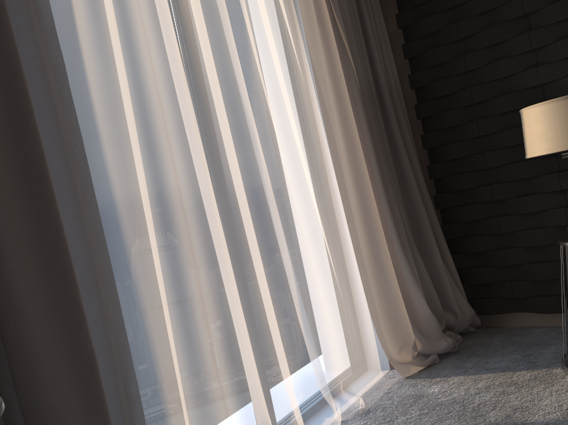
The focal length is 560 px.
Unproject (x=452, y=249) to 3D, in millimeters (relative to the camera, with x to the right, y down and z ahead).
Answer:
(1087, 240, 3526)

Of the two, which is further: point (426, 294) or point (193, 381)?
point (426, 294)

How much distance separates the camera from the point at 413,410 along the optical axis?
8.15ft

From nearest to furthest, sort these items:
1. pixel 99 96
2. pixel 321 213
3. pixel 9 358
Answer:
pixel 9 358
pixel 99 96
pixel 321 213

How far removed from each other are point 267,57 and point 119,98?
939mm

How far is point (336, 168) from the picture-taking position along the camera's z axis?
285 cm

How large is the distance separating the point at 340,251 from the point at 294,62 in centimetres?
97

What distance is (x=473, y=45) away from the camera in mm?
3208

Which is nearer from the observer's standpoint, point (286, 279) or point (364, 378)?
point (286, 279)

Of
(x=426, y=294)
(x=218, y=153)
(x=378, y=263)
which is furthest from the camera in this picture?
(x=426, y=294)

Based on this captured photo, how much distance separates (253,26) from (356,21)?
101cm

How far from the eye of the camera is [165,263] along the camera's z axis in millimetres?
1931

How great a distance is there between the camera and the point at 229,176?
7.04 feet

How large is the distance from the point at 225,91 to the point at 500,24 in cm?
175

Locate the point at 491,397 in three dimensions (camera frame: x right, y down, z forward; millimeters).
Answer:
(919, 825, 2420)

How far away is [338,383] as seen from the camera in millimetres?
2557

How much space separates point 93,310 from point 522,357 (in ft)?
7.26

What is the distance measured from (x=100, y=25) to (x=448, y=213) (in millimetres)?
2428

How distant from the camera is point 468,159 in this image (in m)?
3.33

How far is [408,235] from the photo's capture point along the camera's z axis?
3.17 meters

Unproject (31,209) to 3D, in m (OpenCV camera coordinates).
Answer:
(-0.61, -0.01, 1.41)

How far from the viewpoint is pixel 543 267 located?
10.1ft

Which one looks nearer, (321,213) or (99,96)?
(99,96)
